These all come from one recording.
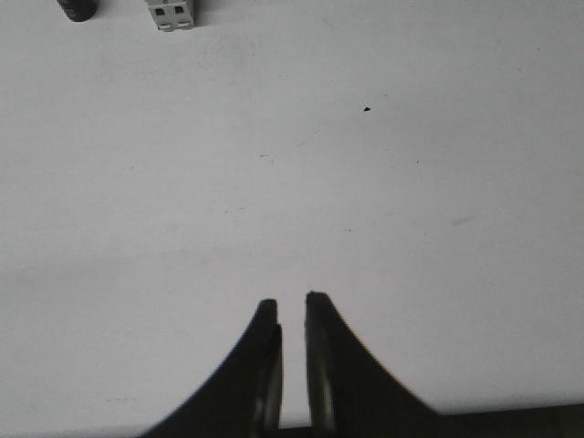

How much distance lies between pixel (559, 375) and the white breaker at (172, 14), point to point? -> About 0.42 m.
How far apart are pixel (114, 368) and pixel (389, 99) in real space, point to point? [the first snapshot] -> About 0.30 m.
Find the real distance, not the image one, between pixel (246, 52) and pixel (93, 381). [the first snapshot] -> About 0.30 m.
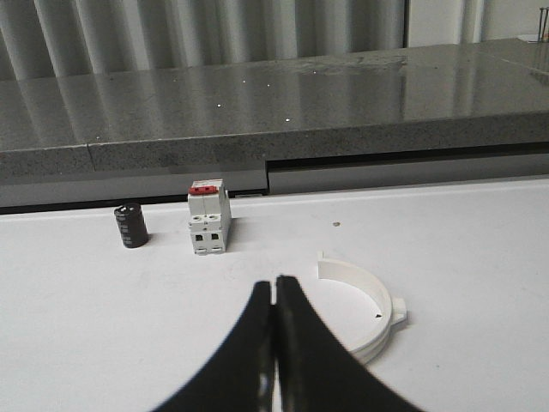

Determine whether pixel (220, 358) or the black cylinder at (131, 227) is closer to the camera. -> Pixel (220, 358).
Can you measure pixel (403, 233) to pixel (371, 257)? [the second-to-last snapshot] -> About 0.03 m.
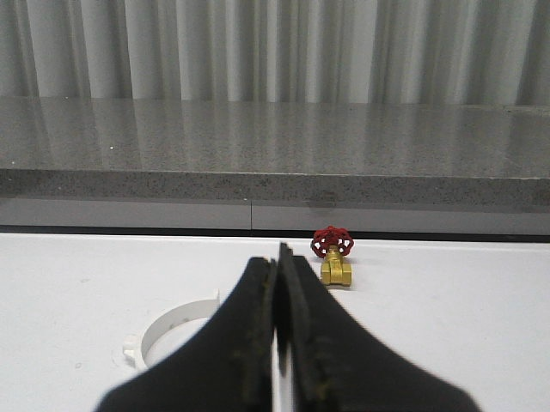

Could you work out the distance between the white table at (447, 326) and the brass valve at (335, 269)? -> About 0.13 m.
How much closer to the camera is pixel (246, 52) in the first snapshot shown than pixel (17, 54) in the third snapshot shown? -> 0.71 m.
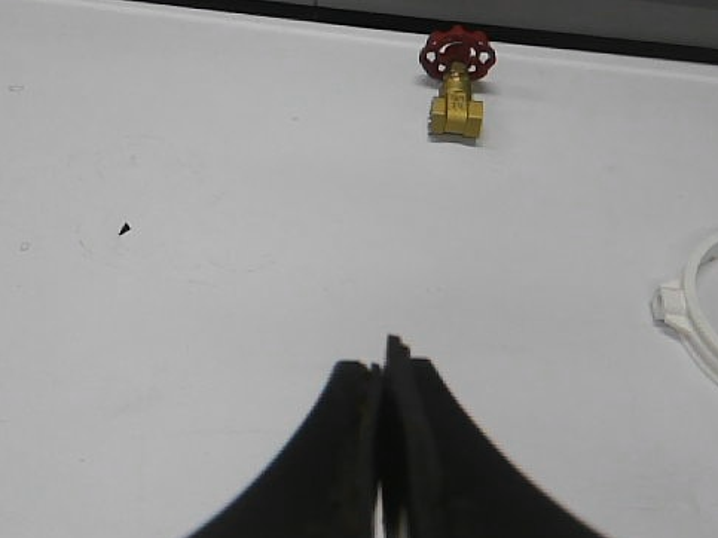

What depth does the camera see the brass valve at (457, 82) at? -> About 0.48 m.
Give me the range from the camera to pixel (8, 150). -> About 0.44 m.
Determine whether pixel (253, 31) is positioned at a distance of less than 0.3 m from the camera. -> No.
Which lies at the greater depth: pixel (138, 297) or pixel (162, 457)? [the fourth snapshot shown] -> Pixel (138, 297).
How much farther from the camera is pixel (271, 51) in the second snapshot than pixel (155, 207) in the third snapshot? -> 0.49 m.
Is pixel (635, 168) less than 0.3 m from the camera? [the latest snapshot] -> No.
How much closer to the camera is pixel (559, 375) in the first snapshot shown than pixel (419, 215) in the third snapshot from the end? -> 0.22 m.
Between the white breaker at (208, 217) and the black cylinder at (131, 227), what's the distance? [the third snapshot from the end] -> About 0.10 m.
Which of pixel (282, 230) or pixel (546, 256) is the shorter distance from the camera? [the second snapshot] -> Pixel (546, 256).
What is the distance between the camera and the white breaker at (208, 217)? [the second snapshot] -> About 0.46 m.
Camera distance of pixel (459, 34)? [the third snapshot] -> About 1.04 m.
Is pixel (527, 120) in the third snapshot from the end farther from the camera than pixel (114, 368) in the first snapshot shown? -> Yes.
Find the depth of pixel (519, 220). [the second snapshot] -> About 0.48 m.
